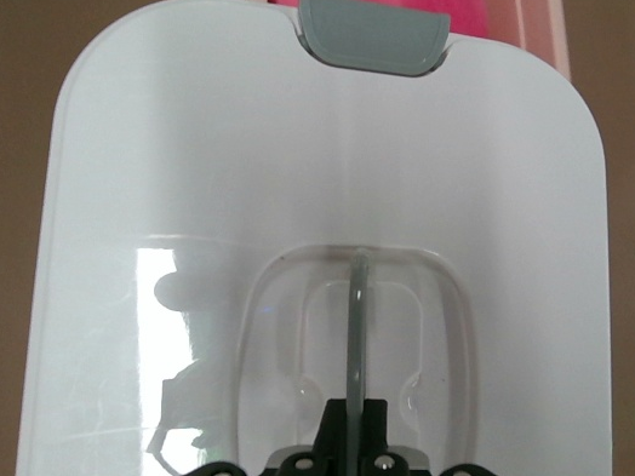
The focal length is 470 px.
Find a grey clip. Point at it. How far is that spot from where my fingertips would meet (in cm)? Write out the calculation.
Where the fingertips would meet: at (354, 428), depth ≈ 16.4 cm
Grey clip: at (349, 33), depth ≈ 18.6 cm
Forward = object depth − fingertip depth = 18.6 − 16.4 = 2.2 cm
Right of the fingertips ≈ -0.3 cm
Down from the fingertips ≈ -14.9 cm
Straight-line distance = √(forward² + right² + down²) = √(2.2² + (-0.3)² + (-14.9)²) = 15.1 cm
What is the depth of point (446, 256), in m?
0.202
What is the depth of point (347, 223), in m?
0.196
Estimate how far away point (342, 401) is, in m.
0.158
